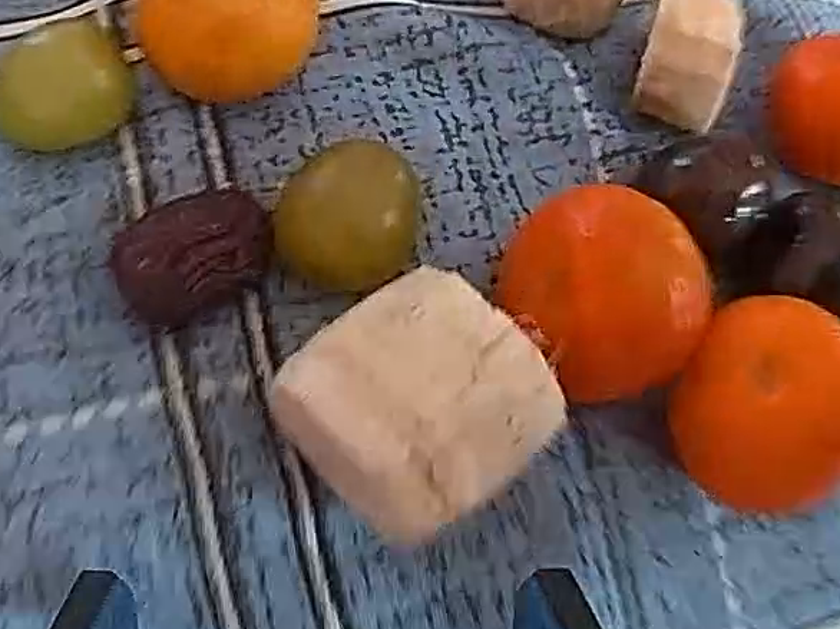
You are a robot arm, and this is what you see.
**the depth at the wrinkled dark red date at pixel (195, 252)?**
13.9 cm.

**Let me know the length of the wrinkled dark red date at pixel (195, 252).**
2.7 cm.

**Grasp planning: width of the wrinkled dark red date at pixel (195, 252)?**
1.9 cm.

